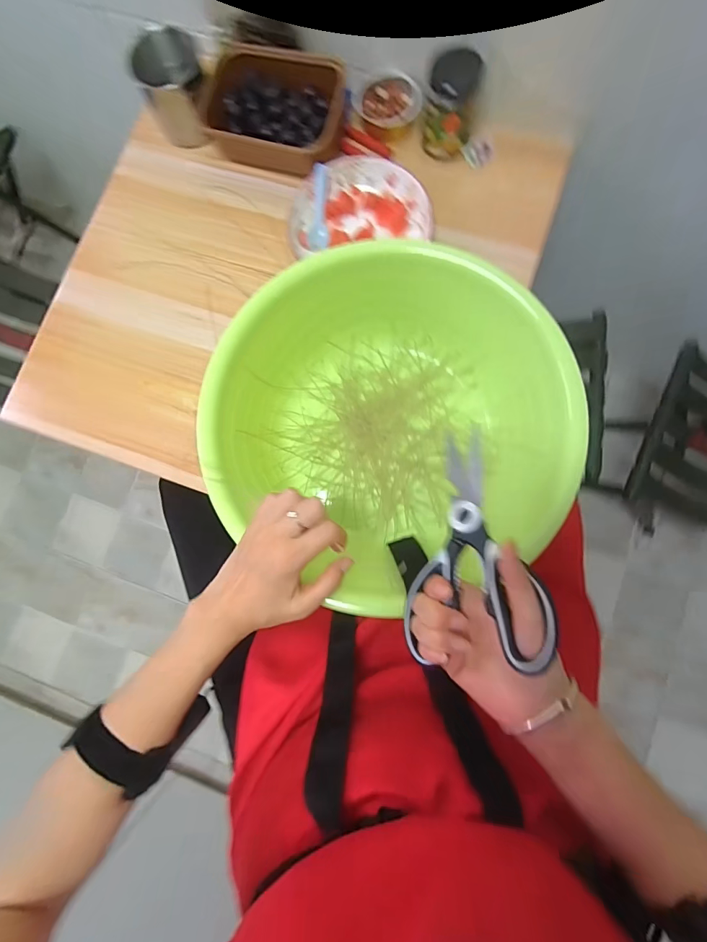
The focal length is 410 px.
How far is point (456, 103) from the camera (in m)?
0.479
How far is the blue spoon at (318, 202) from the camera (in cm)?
53.0
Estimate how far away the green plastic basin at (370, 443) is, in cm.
43.9
